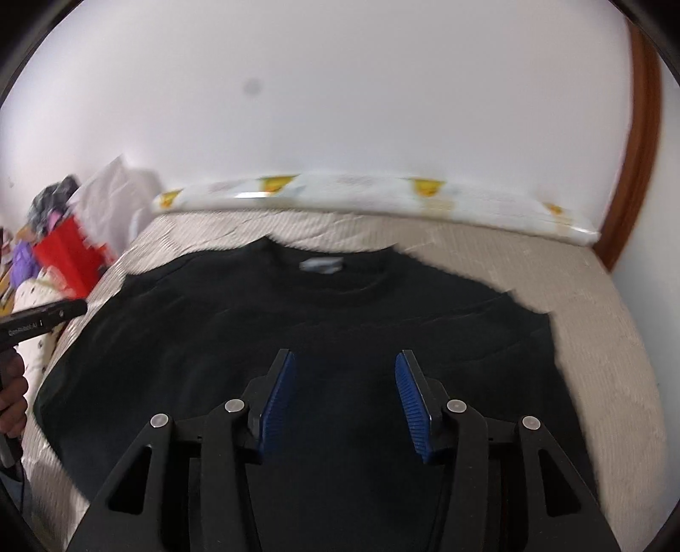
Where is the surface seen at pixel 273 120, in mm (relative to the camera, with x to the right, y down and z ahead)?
(-117, -272, 352)

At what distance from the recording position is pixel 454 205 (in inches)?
14.03

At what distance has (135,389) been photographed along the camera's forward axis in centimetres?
17.4

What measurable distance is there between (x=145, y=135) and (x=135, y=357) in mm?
482

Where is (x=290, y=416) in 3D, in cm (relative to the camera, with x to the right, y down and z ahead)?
(-3.9, 9.1, 17.0)

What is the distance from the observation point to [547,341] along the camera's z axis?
191 mm

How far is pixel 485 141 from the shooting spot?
0.319 meters

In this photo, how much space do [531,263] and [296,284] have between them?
319 mm

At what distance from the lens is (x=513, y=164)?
0.330 m

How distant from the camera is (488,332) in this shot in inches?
8.45

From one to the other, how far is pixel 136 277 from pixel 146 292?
0.031 metres

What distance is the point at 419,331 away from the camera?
8.76 inches

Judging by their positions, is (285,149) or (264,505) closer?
(264,505)

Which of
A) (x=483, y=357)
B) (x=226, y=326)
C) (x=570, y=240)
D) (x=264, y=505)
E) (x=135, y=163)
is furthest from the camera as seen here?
(x=135, y=163)

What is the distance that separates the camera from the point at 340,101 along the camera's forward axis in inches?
12.67

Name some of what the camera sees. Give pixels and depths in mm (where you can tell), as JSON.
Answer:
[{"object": "striped quilted bed", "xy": [604, 339]}, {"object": "black knit crew-neck sweater", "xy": [323, 322], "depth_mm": 234}, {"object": "small pale label", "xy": [321, 264], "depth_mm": 291}]

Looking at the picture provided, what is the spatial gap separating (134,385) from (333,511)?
8.07 inches

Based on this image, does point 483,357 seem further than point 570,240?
No
